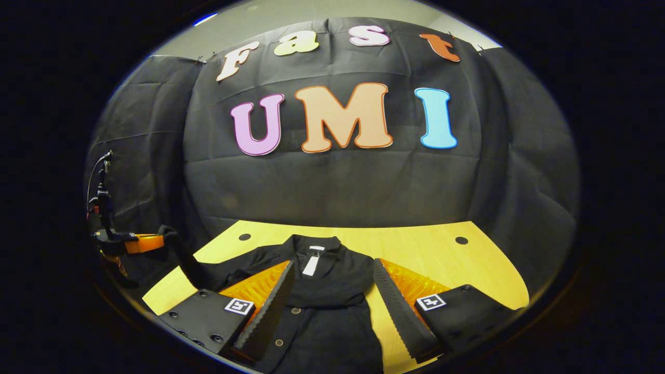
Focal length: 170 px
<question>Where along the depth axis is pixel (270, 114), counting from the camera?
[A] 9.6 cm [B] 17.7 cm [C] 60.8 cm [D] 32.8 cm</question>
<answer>C</answer>
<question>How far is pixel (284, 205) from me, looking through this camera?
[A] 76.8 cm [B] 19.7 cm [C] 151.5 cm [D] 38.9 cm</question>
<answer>A</answer>
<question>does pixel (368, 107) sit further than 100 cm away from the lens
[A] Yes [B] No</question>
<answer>B</answer>
